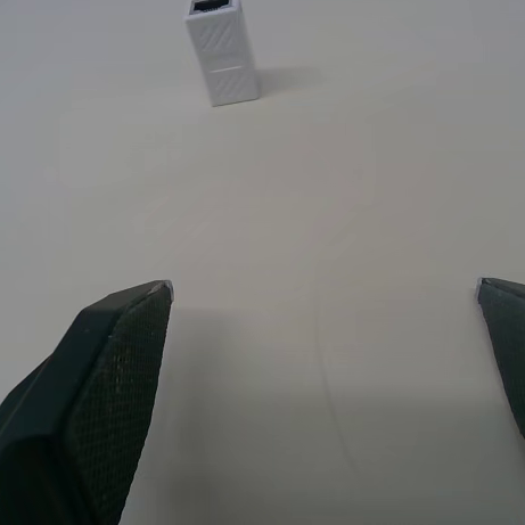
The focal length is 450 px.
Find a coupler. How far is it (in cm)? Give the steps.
Position in the image: (220, 49)
Endpoints: (197, 56), (249, 44)
Apparent size = sqrt((249 - 197)^2 + (56 - 44)^2) = 53 px
True size ≈ 1.9 cm
Distance = focal length * true size / apparent size = 450 * 1.9 / 53 = 16.1 cm
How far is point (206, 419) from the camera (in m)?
0.09
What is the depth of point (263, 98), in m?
0.17
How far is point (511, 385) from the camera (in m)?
0.08
